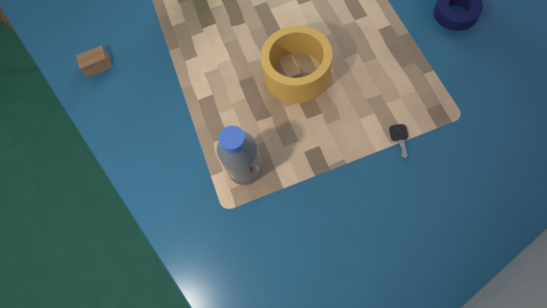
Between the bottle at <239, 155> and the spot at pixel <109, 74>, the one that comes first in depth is the bottle at <239, 155>.
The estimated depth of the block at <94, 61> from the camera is 62.2 centimeters.
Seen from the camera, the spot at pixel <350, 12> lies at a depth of 64.3 centimeters.
